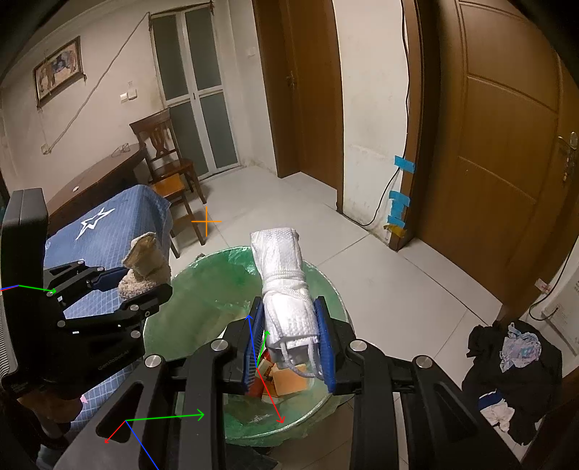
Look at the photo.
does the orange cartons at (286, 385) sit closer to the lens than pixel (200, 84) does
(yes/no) Yes.
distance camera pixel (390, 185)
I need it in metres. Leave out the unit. 1.08
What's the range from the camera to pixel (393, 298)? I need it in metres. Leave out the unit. 1.02
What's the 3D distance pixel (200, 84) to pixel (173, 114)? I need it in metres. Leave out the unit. 0.43
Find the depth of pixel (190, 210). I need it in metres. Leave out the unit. 1.40
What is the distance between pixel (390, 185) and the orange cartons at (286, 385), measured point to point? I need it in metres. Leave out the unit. 1.11
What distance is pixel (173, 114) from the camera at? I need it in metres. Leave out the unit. 1.79
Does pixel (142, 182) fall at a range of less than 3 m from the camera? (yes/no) Yes.
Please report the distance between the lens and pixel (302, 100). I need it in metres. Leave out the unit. 1.60
